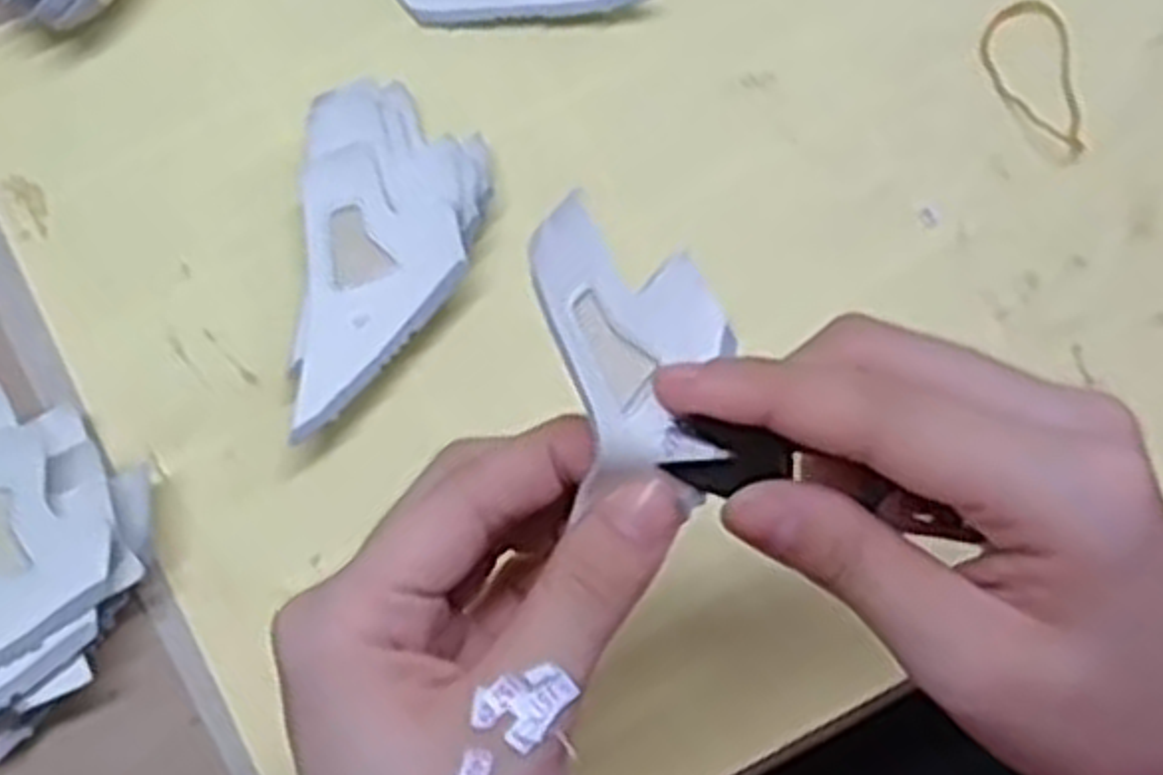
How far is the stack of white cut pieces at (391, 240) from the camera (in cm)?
42.3
